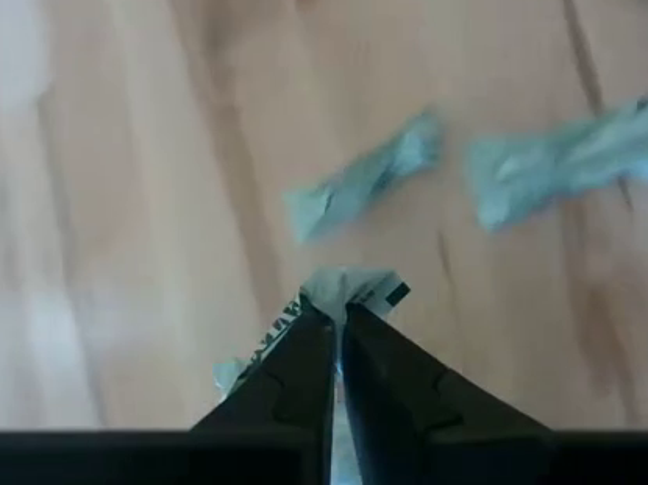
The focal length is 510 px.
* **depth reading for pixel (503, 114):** 163 millimetres
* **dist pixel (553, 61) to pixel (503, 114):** 21 millimetres
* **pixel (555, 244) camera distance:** 159 millimetres
